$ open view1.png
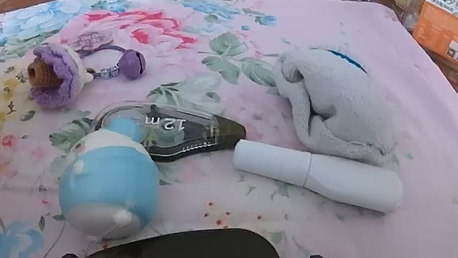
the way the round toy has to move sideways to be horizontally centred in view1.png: right.
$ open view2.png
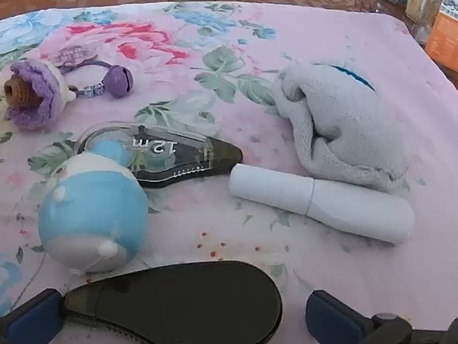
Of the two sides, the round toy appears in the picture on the left.
